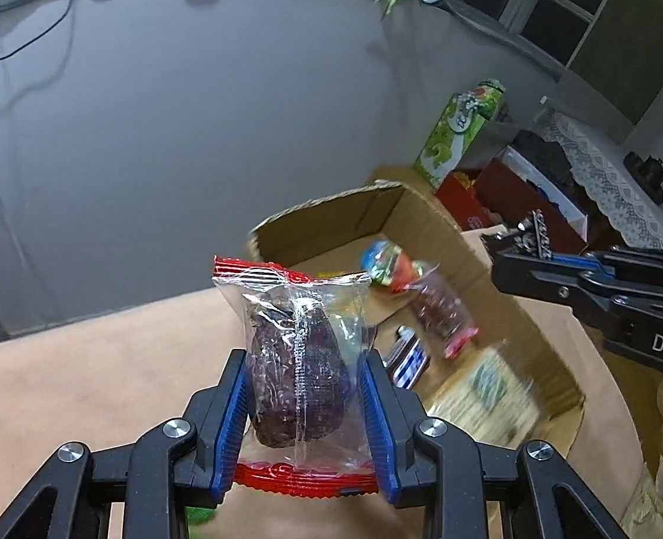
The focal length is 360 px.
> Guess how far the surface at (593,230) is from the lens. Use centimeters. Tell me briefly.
The surface at (593,230) appears at a camera distance of 123.8 centimeters.
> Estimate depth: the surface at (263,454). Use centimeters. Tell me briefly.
The distance between the lens and the surface at (263,454) is 9.5 centimeters.
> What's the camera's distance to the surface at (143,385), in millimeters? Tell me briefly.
The range from the camera to the surface at (143,385) is 198 millimeters.
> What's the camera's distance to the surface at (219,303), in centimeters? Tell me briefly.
The range from the camera to the surface at (219,303) is 25.3 centimeters.
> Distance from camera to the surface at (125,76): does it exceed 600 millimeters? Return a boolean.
false
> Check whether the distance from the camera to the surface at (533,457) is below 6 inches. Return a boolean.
true
